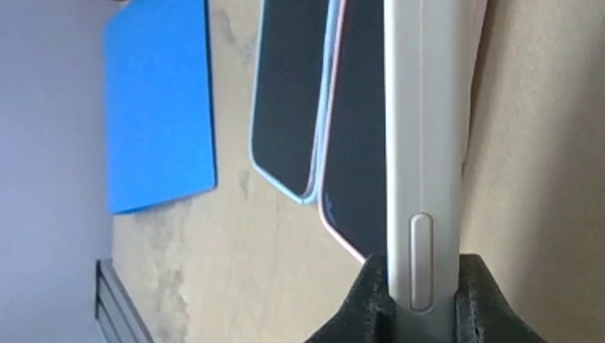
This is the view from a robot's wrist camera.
1. So how far is point column 13, row 66 from the white phone located at column 429, row 72?
636 mm
2. The white phone located at column 429, row 72 is how far from the camera?
103 mm
3. what is distance between point column 348, row 205 and point column 567, row 273
102 mm
4. Tell me the distance between the camera and point column 557, row 270.
179 mm
